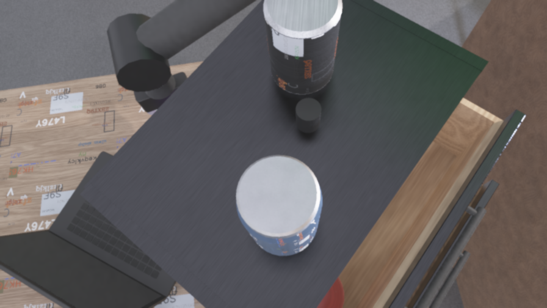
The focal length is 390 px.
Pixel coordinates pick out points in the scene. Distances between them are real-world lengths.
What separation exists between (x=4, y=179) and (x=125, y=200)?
80.6 cm

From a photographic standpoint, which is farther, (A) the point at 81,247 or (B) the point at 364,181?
(A) the point at 81,247

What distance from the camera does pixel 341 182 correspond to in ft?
1.338

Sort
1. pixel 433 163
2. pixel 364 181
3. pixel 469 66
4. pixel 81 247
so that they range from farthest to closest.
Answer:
pixel 81 247 > pixel 433 163 > pixel 469 66 > pixel 364 181

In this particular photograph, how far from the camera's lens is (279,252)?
35.5cm

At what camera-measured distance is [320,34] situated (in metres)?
0.349

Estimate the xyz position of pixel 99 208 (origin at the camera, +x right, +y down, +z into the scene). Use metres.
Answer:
(-0.187, 0.059, 0.414)

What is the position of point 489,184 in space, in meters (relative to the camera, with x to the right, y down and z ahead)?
(0.328, 0.046, 0.585)

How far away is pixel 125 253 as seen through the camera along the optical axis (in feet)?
2.977

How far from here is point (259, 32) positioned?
19.03 inches

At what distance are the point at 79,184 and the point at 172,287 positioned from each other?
14.22 inches

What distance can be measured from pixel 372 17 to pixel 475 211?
0.272m

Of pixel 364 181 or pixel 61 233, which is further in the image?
pixel 61 233

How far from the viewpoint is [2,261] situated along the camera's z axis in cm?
72.7

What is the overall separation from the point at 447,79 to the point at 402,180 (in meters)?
0.136

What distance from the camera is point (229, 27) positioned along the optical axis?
79.34 inches

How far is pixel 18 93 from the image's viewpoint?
1104 millimetres

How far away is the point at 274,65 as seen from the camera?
41.7 cm

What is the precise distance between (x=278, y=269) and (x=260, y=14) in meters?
0.314

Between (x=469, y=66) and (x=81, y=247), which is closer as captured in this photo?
(x=469, y=66)

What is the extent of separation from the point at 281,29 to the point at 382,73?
158 millimetres

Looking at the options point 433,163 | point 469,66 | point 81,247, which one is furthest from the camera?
point 81,247

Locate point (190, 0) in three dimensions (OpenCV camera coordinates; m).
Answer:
(-0.136, -0.250, 0.628)
